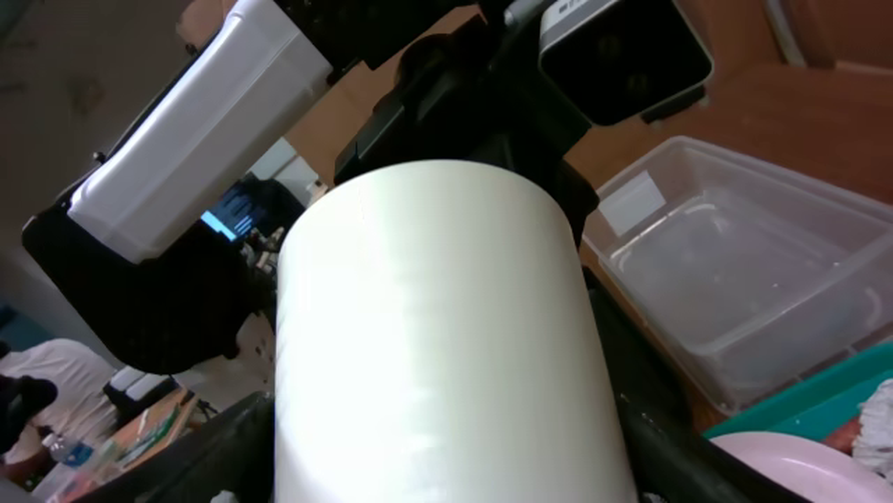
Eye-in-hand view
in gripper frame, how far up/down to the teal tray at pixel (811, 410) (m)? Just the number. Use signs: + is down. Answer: 0.201
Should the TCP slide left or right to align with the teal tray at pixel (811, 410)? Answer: right
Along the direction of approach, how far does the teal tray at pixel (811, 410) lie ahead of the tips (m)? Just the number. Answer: 0.211
